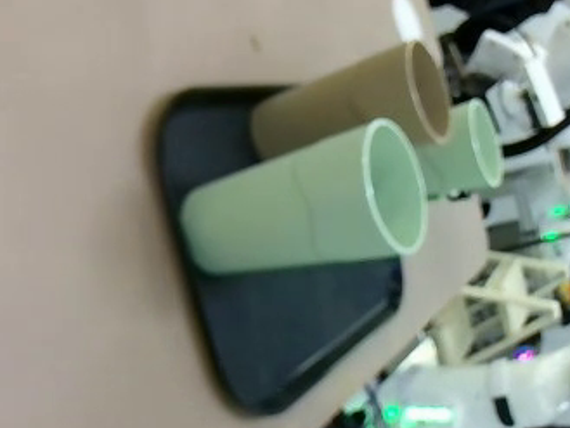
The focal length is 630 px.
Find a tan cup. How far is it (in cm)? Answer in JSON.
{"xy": [397, 84], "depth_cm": 46.9}
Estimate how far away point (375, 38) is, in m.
0.830
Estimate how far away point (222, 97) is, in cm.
50.4
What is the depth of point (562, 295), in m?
2.176
